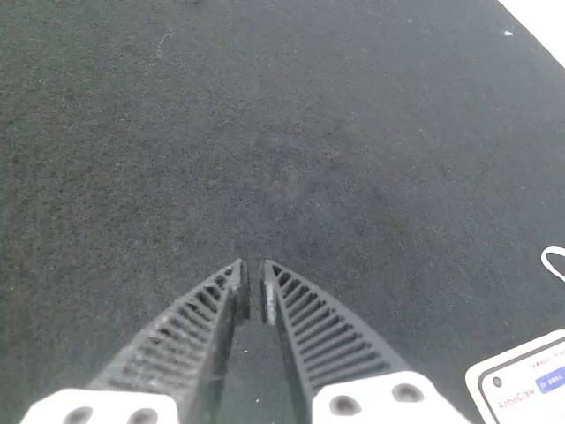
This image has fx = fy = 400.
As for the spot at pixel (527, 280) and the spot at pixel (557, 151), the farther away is the spot at pixel (557, 151).
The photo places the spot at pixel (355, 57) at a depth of 12.9 in.
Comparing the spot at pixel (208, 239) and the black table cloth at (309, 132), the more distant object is the black table cloth at (309, 132).
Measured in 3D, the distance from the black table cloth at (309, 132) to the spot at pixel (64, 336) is 7.6 in.
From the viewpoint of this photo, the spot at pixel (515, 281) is 10.2 in away.
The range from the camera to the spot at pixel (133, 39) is 11.6 in.
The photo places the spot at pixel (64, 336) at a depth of 7.8 in.
